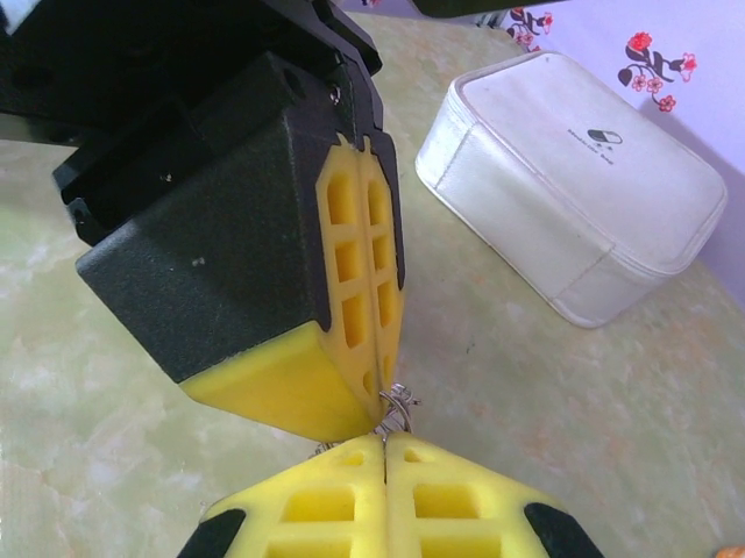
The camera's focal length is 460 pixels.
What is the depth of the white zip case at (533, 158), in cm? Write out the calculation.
Actual size ≈ 24.5 cm
Edges: (448, 90), (677, 273)
Size in pixels = sqrt((677 - 448)^2 + (273 - 90)^2) = 293 px
Distance = focal length * actual size / size in pixels = 460 * 24.5 / 293 = 38.5 cm
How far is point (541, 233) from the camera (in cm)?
38.8
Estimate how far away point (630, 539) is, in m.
0.316
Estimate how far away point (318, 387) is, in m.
0.086
